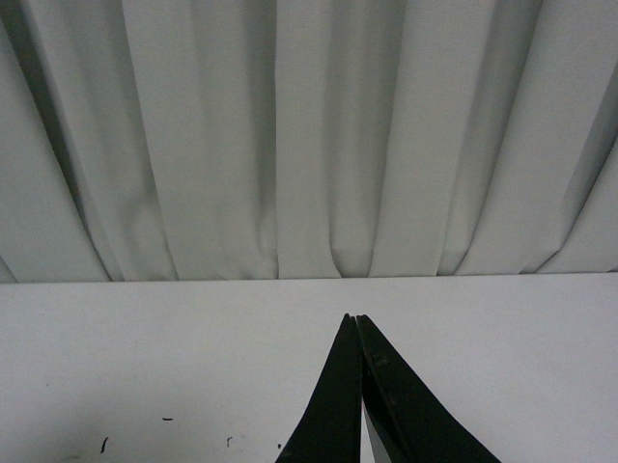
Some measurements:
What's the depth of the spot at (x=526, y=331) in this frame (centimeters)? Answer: approx. 45.9 cm
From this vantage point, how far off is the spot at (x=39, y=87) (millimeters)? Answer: approx. 404 mm
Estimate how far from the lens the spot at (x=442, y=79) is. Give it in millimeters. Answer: approx. 364 mm
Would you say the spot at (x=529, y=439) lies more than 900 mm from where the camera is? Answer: no
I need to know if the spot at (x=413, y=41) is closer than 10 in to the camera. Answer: no
